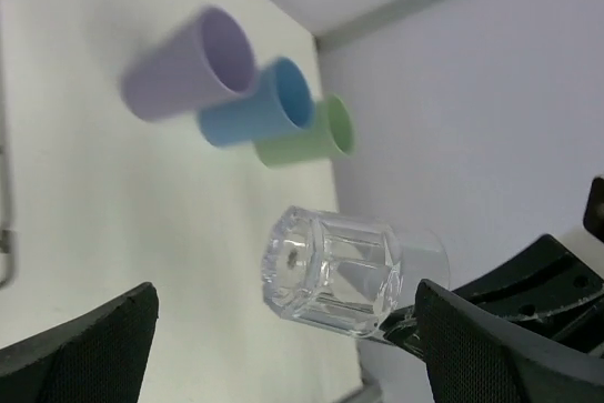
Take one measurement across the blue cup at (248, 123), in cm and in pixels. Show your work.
Real span: about 14.0 cm
Edges: (215, 146), (307, 84)
Span in pixels = sqrt((307 - 215)^2 + (146 - 84)^2) = 111 px
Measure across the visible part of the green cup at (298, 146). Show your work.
Real span: about 14.1 cm
Edges: (267, 165), (350, 118)
Span in pixels = sqrt((350 - 267)^2 + (165 - 118)^2) = 95 px
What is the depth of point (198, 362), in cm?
48.4
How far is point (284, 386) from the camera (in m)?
0.608
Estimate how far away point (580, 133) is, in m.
0.686
